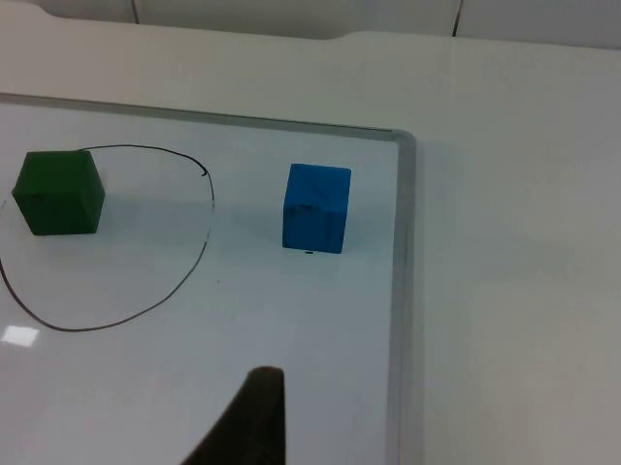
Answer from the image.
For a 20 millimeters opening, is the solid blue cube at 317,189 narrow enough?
No.
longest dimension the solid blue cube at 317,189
69 millimeters.
